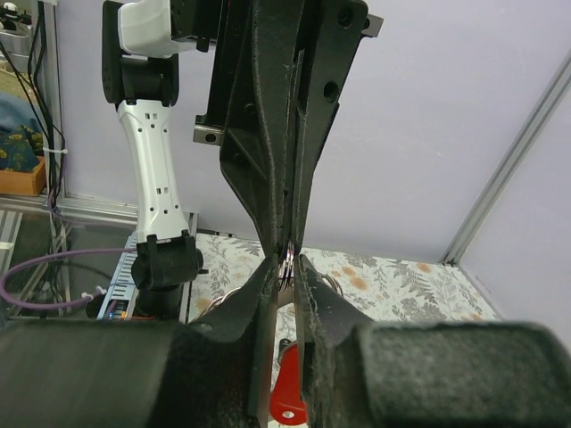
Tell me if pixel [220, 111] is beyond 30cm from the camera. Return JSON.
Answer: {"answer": false}
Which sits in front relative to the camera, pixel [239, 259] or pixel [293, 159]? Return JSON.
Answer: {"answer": "pixel [293, 159]"}
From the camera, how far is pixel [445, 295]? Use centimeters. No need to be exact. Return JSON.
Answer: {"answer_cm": 83}
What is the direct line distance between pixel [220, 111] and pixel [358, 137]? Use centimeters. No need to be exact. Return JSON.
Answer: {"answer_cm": 62}
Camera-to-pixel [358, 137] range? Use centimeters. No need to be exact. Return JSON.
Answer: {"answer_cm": 78}
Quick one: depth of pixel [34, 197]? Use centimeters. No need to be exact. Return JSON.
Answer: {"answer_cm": 71}
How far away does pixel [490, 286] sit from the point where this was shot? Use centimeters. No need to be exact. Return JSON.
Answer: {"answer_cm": 88}
